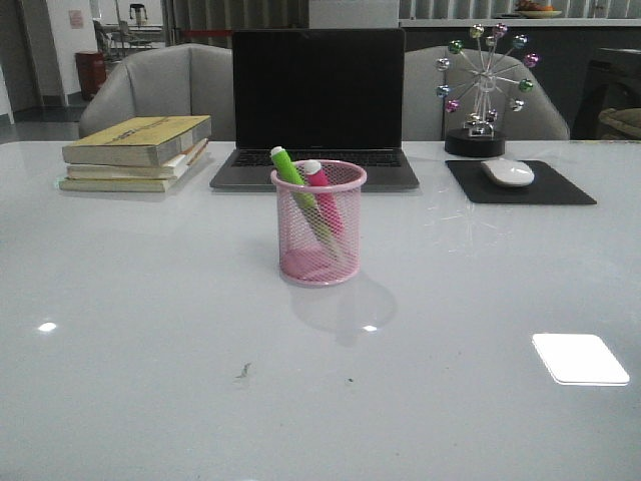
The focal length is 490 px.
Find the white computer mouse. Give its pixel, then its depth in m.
(506, 172), 0.707 m
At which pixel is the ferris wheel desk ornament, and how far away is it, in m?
(484, 73), 0.855 m
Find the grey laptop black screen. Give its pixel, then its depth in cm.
(326, 93), 87.2 cm
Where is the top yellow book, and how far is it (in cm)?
(141, 143), 70.3 cm
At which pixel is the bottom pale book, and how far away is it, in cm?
(160, 185), 70.6 cm
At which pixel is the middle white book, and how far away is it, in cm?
(172, 167), 71.4 cm
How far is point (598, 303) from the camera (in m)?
0.438
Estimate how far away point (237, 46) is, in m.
0.865
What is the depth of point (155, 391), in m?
0.341
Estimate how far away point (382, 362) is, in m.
0.368
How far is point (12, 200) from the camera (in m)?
0.692
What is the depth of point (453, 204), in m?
0.662
